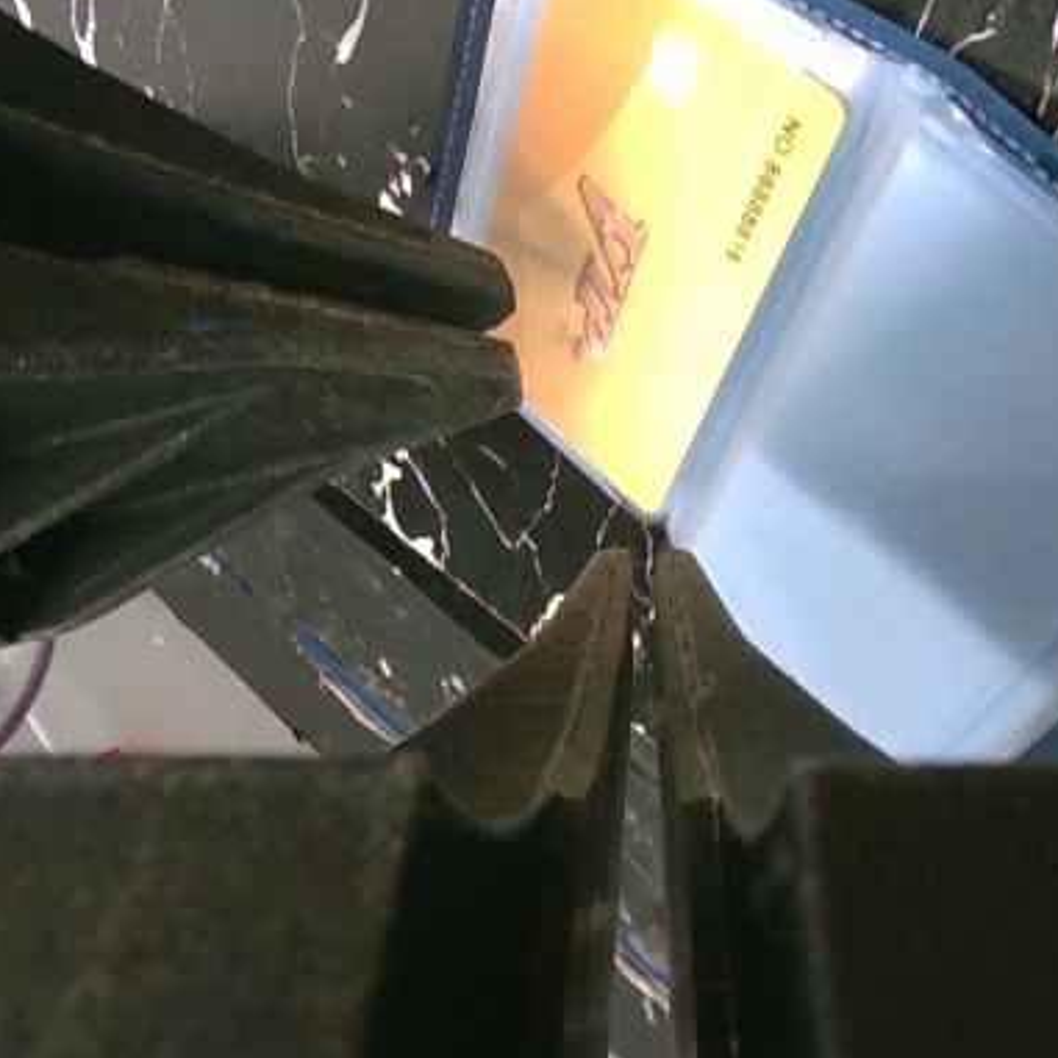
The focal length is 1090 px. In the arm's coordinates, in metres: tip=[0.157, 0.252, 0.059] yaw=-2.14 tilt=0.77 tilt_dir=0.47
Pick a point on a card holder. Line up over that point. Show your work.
Card holder: pixel (1020, 476)
Spot straight below the gripper: (781, 479)
Error right in the picture: about 0.037 m
Error up in the picture: about 0.016 m
Picture right, in the arm's axes = (cos(yaw), sin(yaw)) = (cos(-2.14), sin(-2.14)) = (-0.539, -0.842)
Picture up, in the arm's axes = (-sin(yaw), cos(yaw)) = (0.842, -0.539)
Move = error right * picture right + error up * picture up = 0.037 * (-0.539, -0.842) + 0.016 * (0.842, -0.539) = (-0.006, -0.040) m
Goal = tip + move = (0.157, 0.252) + (-0.006, -0.040) = (0.151, 0.212) m
Distance to move = sqrt((-0.006)^2 + (-0.040)^2) = 0.040 m
Lined up already (within 0.02 m)? 0.040 >= 0.02, so no
